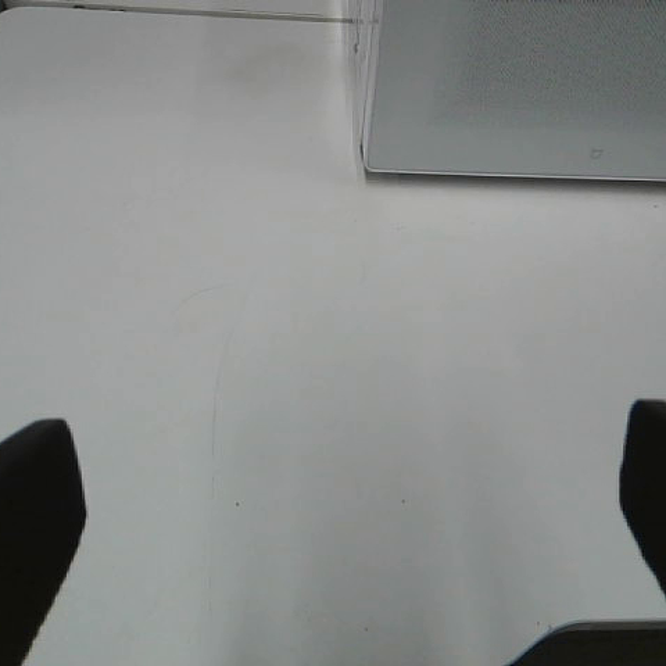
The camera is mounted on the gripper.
the microwave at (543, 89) lateral offset relative to the gripper: right: 139 mm
gripper advance needed to reach the microwave: 404 mm
Image up/down needed from the gripper axis for the microwave: up
